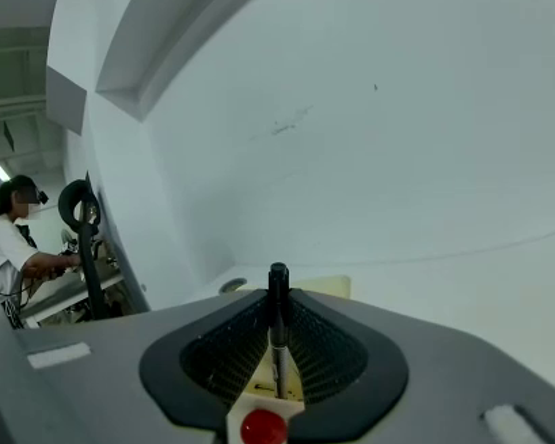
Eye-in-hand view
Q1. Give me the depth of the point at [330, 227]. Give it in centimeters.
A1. Maybe 38.5 cm.

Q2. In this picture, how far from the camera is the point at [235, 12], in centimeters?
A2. That's 30.5 cm.

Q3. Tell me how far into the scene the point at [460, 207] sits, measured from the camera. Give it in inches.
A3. Depth: 9.6 in.

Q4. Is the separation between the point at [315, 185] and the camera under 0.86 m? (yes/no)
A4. Yes

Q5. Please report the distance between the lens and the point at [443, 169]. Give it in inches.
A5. Depth: 9.5 in.

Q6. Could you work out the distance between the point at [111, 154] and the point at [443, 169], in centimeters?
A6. They're about 92.4 cm apart.

